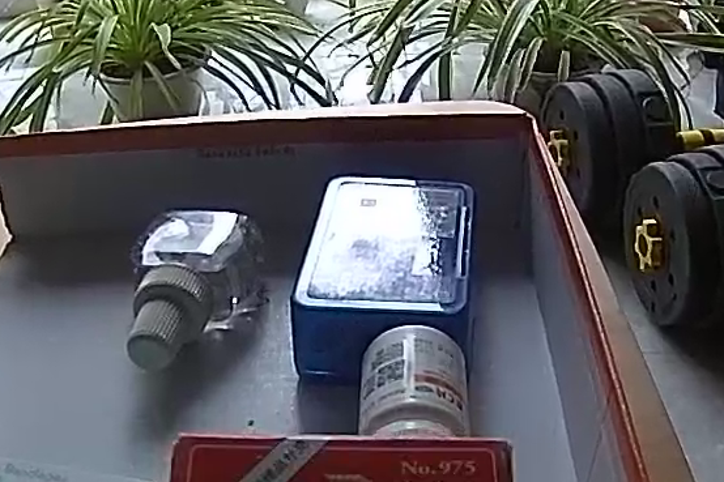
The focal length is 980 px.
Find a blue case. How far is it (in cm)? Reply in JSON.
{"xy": [390, 254], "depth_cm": 32.1}
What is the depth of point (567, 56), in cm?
114.8
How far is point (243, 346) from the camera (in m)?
0.34
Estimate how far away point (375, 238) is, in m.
0.33
